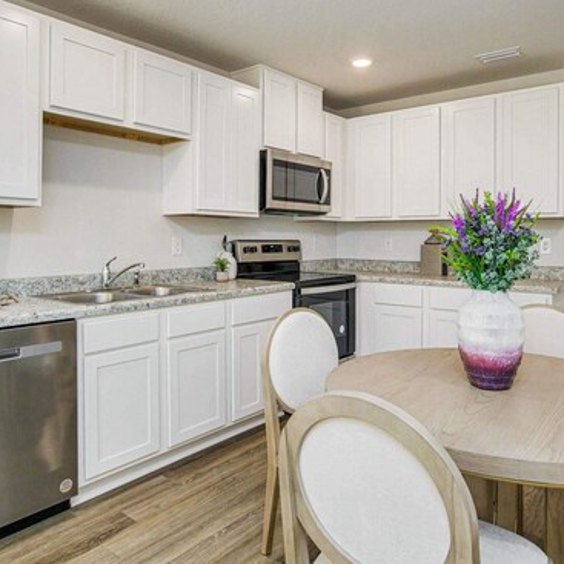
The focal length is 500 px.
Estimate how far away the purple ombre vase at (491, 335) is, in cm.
147.5
